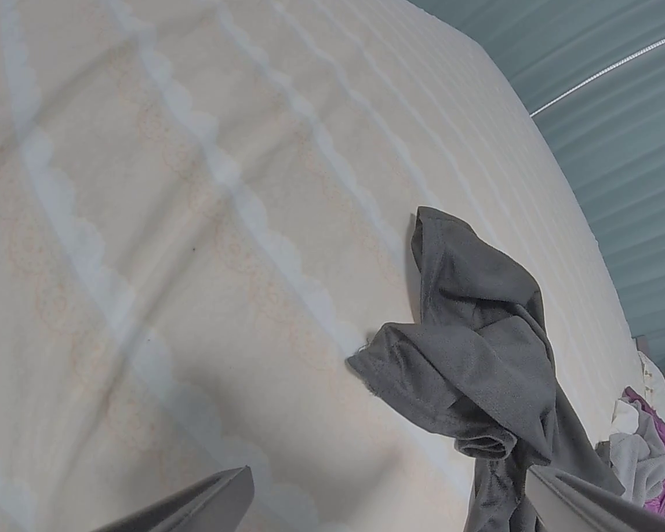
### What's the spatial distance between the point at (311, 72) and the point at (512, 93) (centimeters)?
approximately 104.7 centimeters

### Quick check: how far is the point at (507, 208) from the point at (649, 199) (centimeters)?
approximately 131.9 centimeters

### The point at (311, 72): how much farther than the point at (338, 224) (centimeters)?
approximately 5.0 centimeters

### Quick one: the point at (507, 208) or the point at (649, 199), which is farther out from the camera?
the point at (649, 199)

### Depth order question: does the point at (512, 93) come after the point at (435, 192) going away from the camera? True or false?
true

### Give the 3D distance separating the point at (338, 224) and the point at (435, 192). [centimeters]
approximately 12.2 centimeters

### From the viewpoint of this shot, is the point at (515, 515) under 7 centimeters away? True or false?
false

